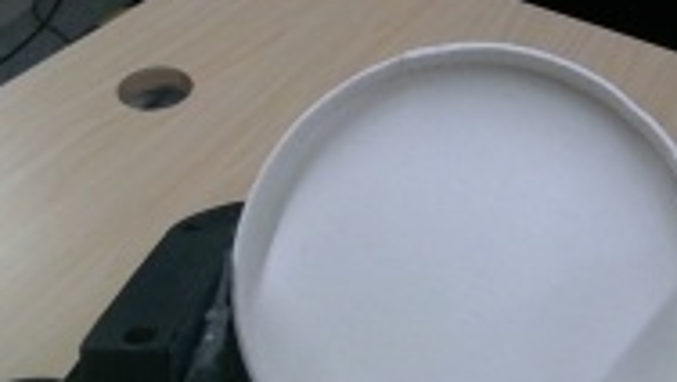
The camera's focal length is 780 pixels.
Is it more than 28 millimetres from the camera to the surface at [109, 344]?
yes
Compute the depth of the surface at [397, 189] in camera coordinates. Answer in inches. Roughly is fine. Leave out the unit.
3
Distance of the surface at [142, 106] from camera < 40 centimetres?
no
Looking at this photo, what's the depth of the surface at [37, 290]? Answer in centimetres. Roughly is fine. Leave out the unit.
40
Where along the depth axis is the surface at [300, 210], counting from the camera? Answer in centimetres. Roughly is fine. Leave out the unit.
9
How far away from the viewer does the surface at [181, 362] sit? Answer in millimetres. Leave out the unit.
72
